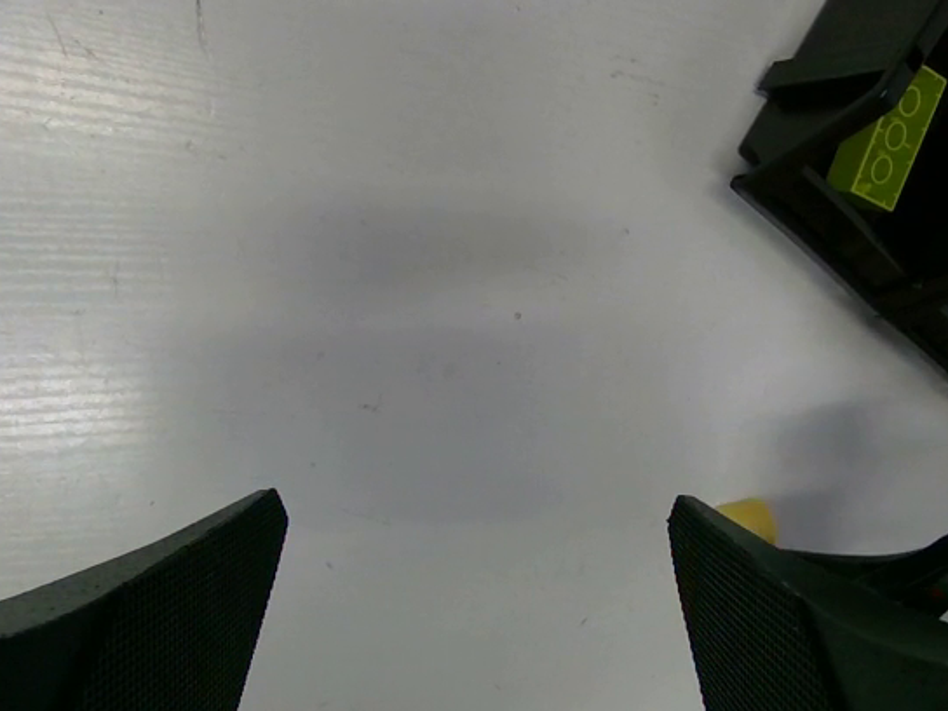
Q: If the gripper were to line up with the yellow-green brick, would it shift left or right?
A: right
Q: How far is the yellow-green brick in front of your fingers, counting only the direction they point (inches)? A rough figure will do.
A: 9
